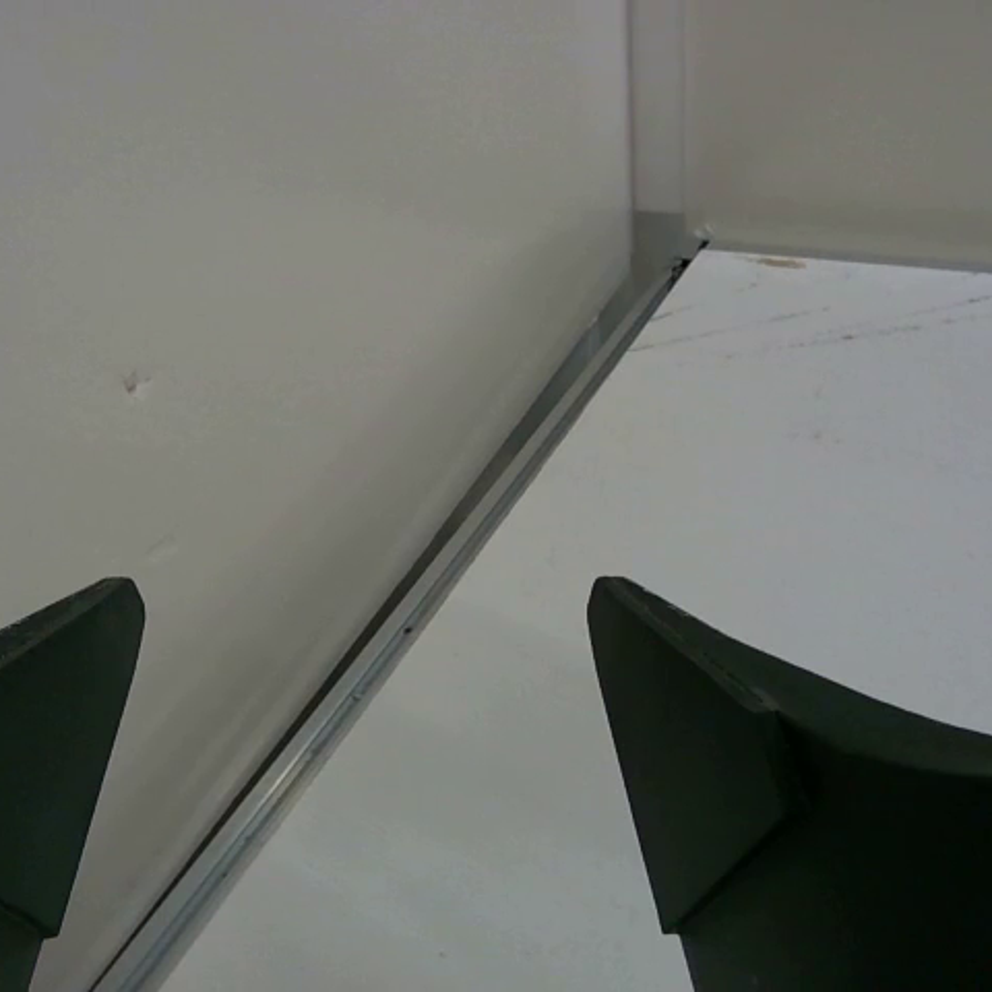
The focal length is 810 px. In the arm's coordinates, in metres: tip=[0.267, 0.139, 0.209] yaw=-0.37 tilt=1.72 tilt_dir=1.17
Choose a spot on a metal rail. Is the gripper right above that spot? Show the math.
Metal rail: at (420, 600)
Where the gripper would land: (499, 970)
Error right in the image ≈ -0.023 m
Error up in the image ≈ 0.179 m
Image right, in the arm's axes = (cos(yaw), sin(yaw)) = (cos(-0.37), sin(-0.37)) = (0.932, -0.362)
Image up, in the arm's axes = (-sin(yaw), cos(yaw)) = (0.362, 0.932)
Move = error right × image right + error up × image up = -0.023 × (0.932, -0.362) + 0.179 × (0.362, 0.932) = (0.043, 0.175) m
Goal = tip + move = (0.267, 0.139) + (0.043, 0.175) = (0.310, 0.314) m
Length of the move = √(0.043² + 0.175²) = 0.180 m
Lined up (within 0.02 m)? 0.180 ≥ 0.02, so no
